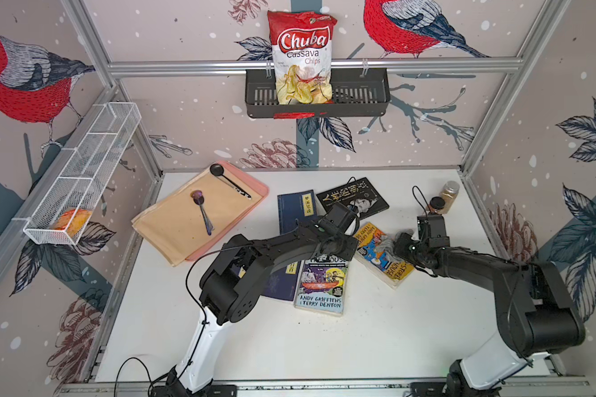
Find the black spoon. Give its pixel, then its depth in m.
(217, 170), 1.220 m
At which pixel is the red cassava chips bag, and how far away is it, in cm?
(304, 56), 83.0 cm
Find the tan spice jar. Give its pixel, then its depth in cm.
(449, 192), 103.2 cm
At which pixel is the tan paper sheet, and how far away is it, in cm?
(174, 226), 106.8 cm
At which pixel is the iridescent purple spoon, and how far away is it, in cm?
(197, 195), 114.6 cm
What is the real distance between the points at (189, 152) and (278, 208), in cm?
41.6
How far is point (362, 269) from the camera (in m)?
0.962
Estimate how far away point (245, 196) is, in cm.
113.9
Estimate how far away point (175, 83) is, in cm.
102.9
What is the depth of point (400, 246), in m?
0.889
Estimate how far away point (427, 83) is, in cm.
104.1
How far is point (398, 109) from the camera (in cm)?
112.1
